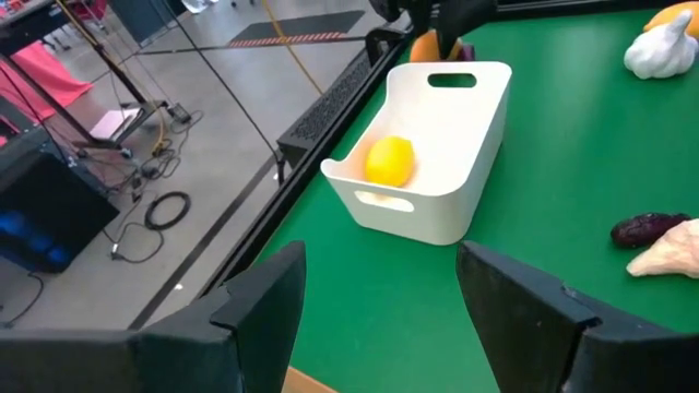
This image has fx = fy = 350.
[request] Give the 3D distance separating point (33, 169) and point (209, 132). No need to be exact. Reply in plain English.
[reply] A straight line from point (33, 169) to point (209, 132) would be 98 centimetres long.
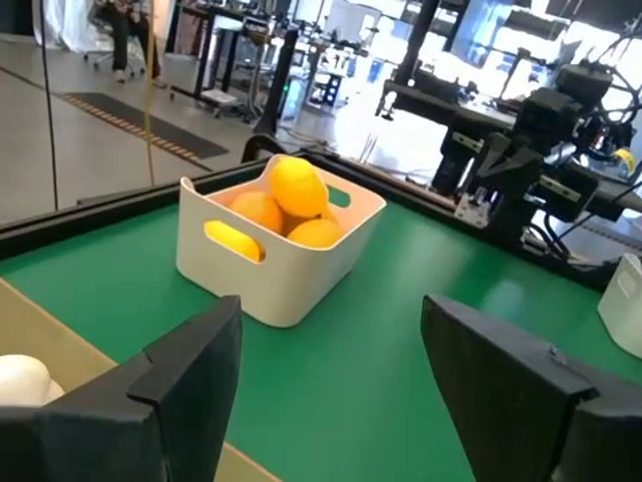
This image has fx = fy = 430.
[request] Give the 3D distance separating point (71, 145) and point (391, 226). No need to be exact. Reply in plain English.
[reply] A straight line from point (71, 145) to point (391, 226) would be 259 centimetres long.
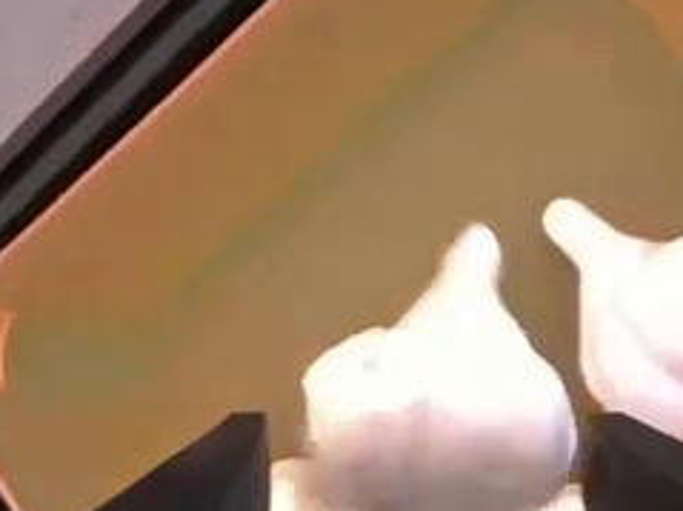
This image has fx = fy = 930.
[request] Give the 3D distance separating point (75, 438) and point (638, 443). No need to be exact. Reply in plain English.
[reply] A straight line from point (75, 438) to point (638, 443) would be 16 centimetres long.
